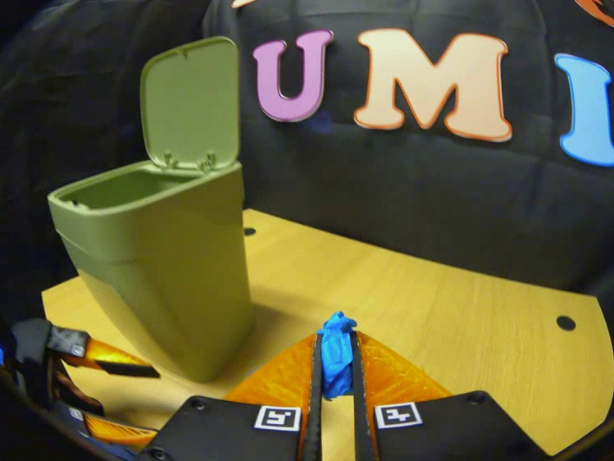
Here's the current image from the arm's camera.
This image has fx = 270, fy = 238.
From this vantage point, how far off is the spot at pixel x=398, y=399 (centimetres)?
6.8 cm
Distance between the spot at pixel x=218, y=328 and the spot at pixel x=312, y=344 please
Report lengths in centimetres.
23.7 cm
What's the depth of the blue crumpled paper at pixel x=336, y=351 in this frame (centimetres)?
11.2 cm
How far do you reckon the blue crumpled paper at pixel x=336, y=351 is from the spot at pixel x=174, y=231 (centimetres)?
17.6 cm
